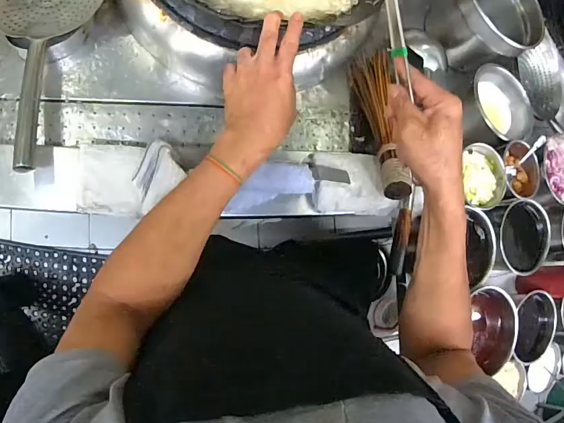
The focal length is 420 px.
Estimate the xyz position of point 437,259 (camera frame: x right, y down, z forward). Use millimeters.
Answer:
(165, 56, 420)

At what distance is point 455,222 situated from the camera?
400 millimetres

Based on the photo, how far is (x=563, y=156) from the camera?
0.707 m

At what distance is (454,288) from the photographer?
0.425 metres

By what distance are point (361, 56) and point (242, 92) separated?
0.391 meters

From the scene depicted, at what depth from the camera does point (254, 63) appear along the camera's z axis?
0.462 m

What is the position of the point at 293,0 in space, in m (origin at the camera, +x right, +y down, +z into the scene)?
(0.017, -0.303, 0.544)

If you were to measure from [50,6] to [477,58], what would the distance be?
846mm

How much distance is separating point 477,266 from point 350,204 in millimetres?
315

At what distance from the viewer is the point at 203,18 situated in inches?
22.83

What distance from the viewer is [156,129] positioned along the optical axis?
2.124ft

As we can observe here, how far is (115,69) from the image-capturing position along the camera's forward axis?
62.7 cm

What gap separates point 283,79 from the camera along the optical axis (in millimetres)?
463

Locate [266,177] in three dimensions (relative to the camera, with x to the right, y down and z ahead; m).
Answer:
(-0.023, -0.050, 0.605)

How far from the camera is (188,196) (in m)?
0.433

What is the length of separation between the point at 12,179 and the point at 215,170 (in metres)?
0.342
